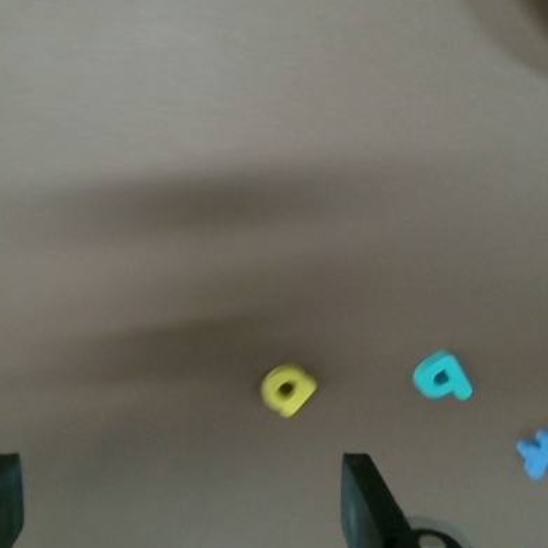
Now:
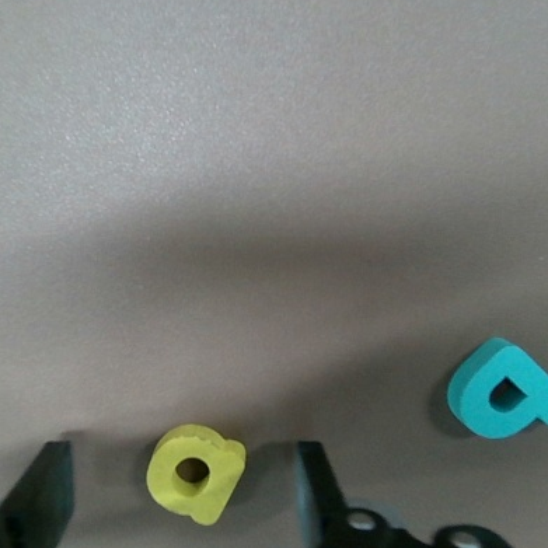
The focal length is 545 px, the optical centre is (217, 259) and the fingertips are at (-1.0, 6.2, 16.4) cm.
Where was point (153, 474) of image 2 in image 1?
[268, 385]
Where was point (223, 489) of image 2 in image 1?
[299, 400]
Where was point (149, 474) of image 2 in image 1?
[263, 386]
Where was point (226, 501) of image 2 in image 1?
[300, 405]
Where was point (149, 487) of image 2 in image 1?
[262, 393]
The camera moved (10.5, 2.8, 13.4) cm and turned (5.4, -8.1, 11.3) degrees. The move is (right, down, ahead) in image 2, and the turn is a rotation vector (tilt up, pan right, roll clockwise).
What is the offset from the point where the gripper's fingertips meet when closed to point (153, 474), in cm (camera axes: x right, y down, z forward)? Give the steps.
In image 1: (268, 385)
Lens distortion: small
With the camera's turn undone = (268, 385) rotated by (-5.4, 8.1, -11.3) degrees = (380, 423)
Shift in x = 380 - 153 = 227 px
Pixels from centre = 380 - 217 = 163 px
Depth = (focal length * move right - pixels from centre * move ahead) / shift = (545 * 10.5 - 163 * 13.4) / 227 = (5722.5 - 2184.2) / 227 = 3538.3 / 227 = 15.6 cm
Right of the camera = (x - centre x) * depth / focal length = (153 - 217) * 15.6 / 545 = -1.8 cm
Down from the camera = (y - centre y) * depth / focal length = (474 - 259) * 15.6 / 545 = 6.2 cm
From the fingertips = (right, down, depth) - fingertips = (-1.8, 6.2, 15.6) - (-1.0, 6.2, 16.4) = (-0.8, 0.0, -0.8) cm
Would closing now pinch that exact spot? yes
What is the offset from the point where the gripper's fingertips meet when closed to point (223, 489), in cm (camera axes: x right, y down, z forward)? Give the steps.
In image 1: (299, 400)
Lens distortion: small
With the camera's turn undone = (299, 400) rotated by (-5.4, 8.1, -11.3) degrees = (417, 434)
Shift in x = 417 - 223 = 194 px
Pixels from centre = 417 - 217 = 200 px
Depth = (focal length * move right - pixels from centre * move ahead) / shift = (545 * 10.5 - 200 * 13.4) / 194 = (5722.5 - 2680) / 194 = 3042.5 / 194 = 15.7 cm
Right of the camera = (x - centre x) * depth / focal length = (223 - 217) * 15.7 / 545 = 0.2 cm
Down from the camera = (y - centre y) * depth / focal length = (489 - 259) * 15.7 / 545 = 6.6 cm
From the fingertips = (right, down, depth) - fingertips = (0.2, 6.6, 15.7) - (-1.0, 6.2, 16.4) = (1.2, 0.4, -0.7) cm
Would closing now pinch that exact spot? yes
